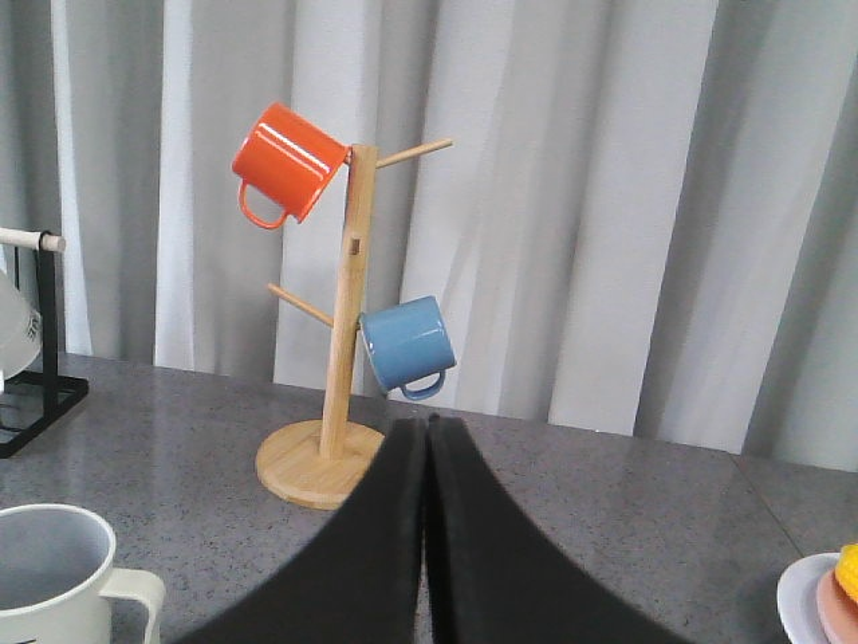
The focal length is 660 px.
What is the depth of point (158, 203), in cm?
73.1
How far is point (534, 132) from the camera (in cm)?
64.4
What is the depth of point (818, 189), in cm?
62.2
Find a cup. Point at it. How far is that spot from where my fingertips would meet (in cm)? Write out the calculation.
Where the fingertips would meet: at (437, 486), depth ≈ 11.7 cm
Cup: at (287, 157), depth ≈ 50.4 cm
Ahead = object depth - fingertip depth = 50.4 - 11.7 = 38.7 cm
Right of the fingertips ≈ -11.3 cm
Down from the fingertips ≈ -14.7 cm
Straight-line distance = √(ahead² + right² + down²) = √(38.7² + (-11.3)² + (-14.7)²) = 42.9 cm
